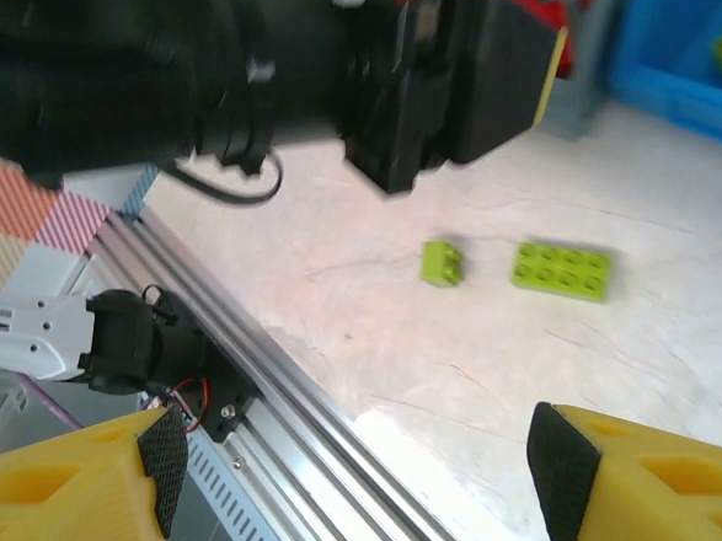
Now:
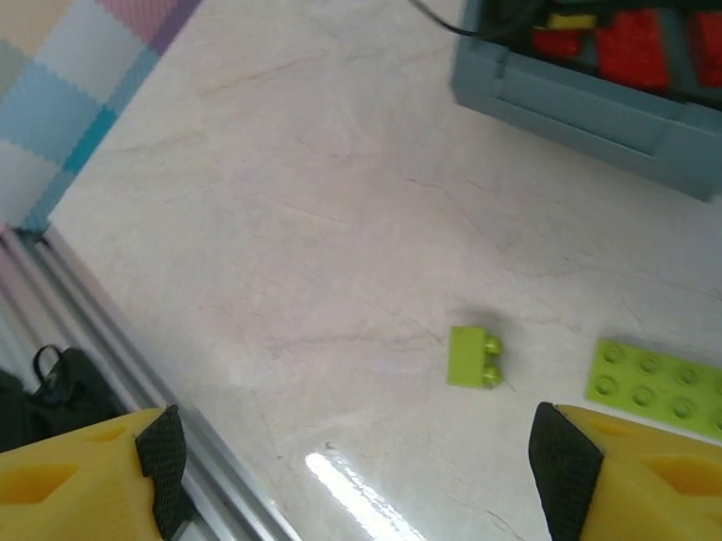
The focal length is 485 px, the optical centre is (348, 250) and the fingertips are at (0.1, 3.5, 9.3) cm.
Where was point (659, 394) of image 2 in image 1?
[554, 272]
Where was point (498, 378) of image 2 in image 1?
[458, 277]
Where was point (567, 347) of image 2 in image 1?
[505, 254]
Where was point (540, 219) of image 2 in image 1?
[490, 169]
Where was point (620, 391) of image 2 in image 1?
[530, 273]
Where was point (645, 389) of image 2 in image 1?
[545, 270]
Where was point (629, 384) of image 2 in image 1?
[536, 268]
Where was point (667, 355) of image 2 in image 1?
[561, 248]
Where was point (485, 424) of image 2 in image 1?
[451, 310]
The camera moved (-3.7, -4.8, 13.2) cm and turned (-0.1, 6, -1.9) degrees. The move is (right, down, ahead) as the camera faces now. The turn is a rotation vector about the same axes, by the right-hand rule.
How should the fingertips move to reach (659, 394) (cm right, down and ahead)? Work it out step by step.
Same point in image 1: (554, 272)
Lens distortion: small
Corrected for the turn = (554, 272) rotated by (0.1, -6, 1.9) degrees = (496, 276)
Parallax in x = 496 - 659 = -163 px
Pixels from centre = 496 - 348 = 148 px
Depth = (focal length * move right - pixels from centre * move ahead) / parallax = (485 * (-3.7) - 148 * 13.2) / (-163) = (-1794.5 - 1953.6) / (-163) = -3748.1 / (-163) = 23.0 cm
Right of the camera: about 15.0 cm
Down from the camera: about 6.9 cm
Offset = (right, down, depth) - fingertips = (15.0, 6.9, 23.0) - (0.1, 3.5, 9.3) = (14.9, 3.4, 13.7) cm
Between the fingers? no
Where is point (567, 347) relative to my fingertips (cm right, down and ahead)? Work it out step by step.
Same point in image 1: (505, 254)
Lens distortion: small
Corrected for the turn = (505, 254) rotated by (0.1, -6, 1.9) degrees = (450, 257)
Parallax in x = 450 - 567 = -117 px
Pixels from centre = 450 - 348 = 102 px
Depth = (focal length * move right - pixels from centre * move ahead) / parallax = (485 * (-3.7) - 102 * 13.2) / (-117) = (-1794.5 - 1346.4) / (-117) = -3140.9 / (-117) = 26.8 cm
Right of the camera = (x - centre x) * depth / focal length = (567 - 348) * 26.8 / 485 = 12.1 cm
Down from the camera = (y - centre y) * depth / focal length = (347 - 250) * 26.8 / 485 = 5.4 cm
Offset = (right, down, depth) - fingertips = (12.1, 5.4, 26.8) - (0.1, 3.5, 9.3) = (12.0, 1.9, 17.5) cm
Between the fingers? no
